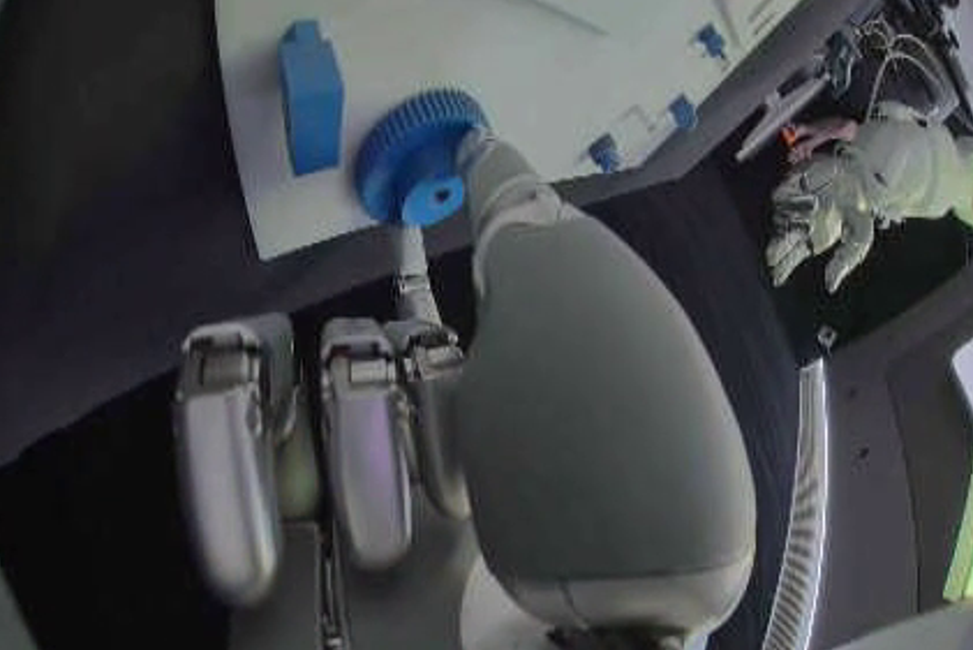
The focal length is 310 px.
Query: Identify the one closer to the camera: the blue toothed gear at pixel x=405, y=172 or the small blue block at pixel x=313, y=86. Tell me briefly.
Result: The nearer one is the small blue block.
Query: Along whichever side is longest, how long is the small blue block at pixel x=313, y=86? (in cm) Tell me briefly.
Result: That's around 3.1 cm.
